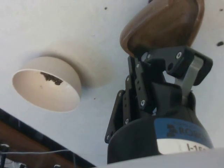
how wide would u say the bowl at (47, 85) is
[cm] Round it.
11 cm

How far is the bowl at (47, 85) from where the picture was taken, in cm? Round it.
42 cm

